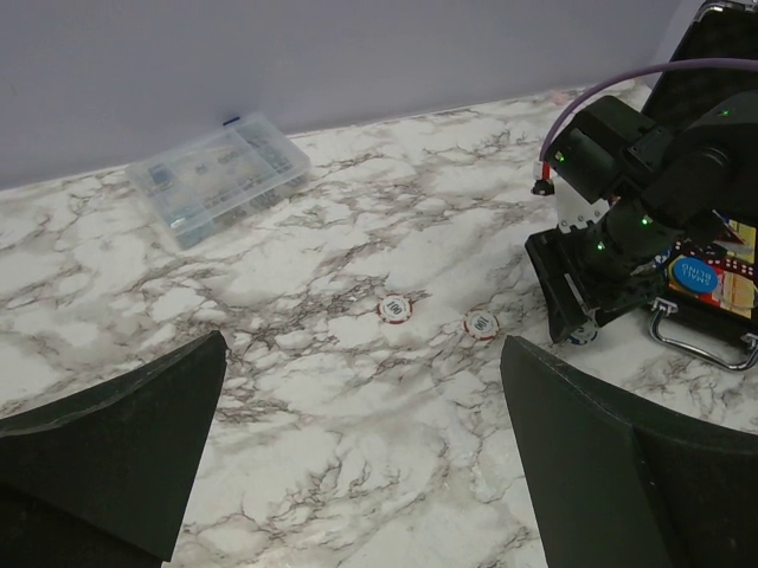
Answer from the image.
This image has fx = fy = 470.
How wide does the round blue plastic disc at x=693, y=275 measure? (Unit: cm)
Answer:
5.2 centimetres
